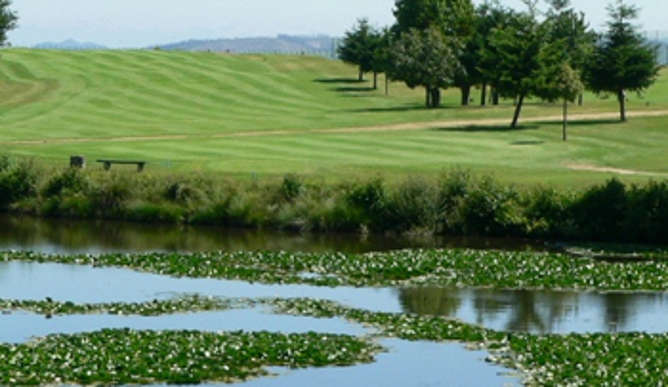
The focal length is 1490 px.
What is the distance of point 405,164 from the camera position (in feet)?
206

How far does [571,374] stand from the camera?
26.6 metres

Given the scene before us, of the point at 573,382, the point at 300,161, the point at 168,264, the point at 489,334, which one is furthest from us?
the point at 300,161

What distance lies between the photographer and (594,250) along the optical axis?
46085mm

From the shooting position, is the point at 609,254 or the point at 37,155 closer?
the point at 609,254

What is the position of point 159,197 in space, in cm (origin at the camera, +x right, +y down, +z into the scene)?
(-636, 14, 5411)

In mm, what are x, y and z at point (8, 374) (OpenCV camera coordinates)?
(-5610, 3131, 25590)

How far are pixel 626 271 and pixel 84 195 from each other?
22778 mm

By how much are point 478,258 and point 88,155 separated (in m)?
27.7

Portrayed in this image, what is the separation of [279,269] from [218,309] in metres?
7.28

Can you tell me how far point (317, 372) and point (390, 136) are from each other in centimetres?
4943

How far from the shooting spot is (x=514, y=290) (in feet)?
125

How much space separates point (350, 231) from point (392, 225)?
1519mm

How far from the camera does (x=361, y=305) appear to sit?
3579cm

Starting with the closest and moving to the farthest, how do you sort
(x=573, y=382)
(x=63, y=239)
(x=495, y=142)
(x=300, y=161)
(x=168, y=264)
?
(x=573, y=382), (x=168, y=264), (x=63, y=239), (x=300, y=161), (x=495, y=142)

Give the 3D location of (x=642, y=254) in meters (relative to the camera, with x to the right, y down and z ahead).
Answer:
(9.16, 1.81, 45.16)

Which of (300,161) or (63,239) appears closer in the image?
(63,239)

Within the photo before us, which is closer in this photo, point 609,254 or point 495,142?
point 609,254

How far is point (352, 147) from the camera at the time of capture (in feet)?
228

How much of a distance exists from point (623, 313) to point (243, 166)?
2677cm

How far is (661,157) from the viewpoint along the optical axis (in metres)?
67.7

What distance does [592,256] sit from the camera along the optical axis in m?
44.9

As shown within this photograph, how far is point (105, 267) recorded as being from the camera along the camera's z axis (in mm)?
42213
